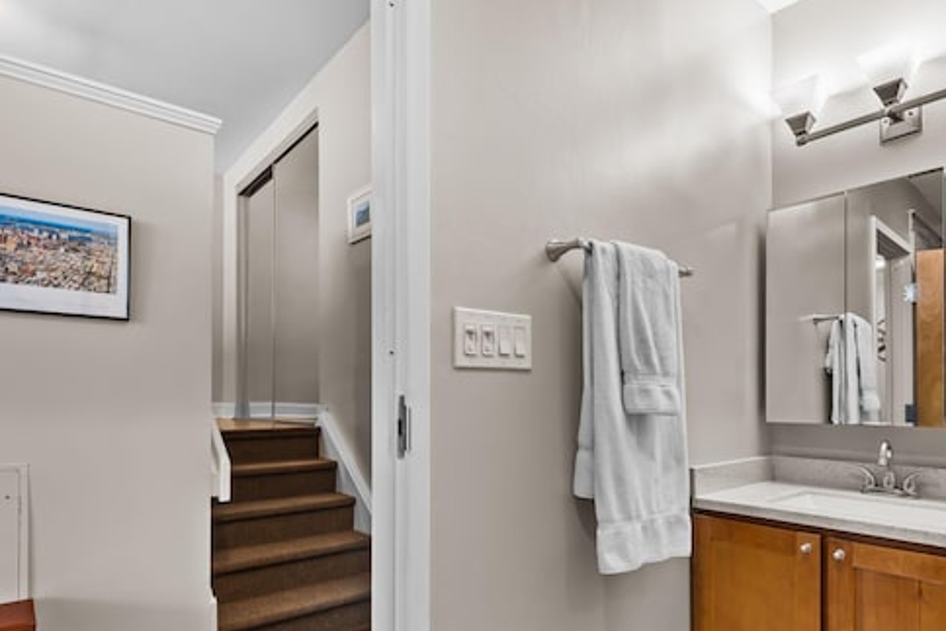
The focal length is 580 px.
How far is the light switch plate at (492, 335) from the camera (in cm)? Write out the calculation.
Opposite edges: (453, 338), (532, 338)
Actual span ~ 17.0 cm
Apparent span = 532 - 453 = 79 px
Depth = focal length * actual span / apparent span = 580 * 17.0 / 79 = 124.8 cm
